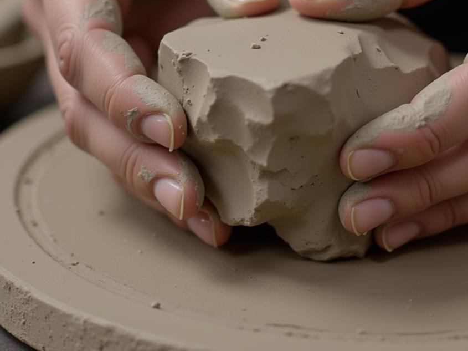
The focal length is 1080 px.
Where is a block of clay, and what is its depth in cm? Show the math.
Position in the image: (289, 113)
Edges: (204, 179), (405, 22)
Apparent span = sqrt((405 - 204)^2 + (179 - 22)^2) = 255 px
Actual span ≈ 8.3 cm
Distance from the camera = focal length * actual span / apparent span = 1080 * 8.3 / 255 = 35.2 cm
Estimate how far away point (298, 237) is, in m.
0.364
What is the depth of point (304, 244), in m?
0.365
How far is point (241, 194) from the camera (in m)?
0.356
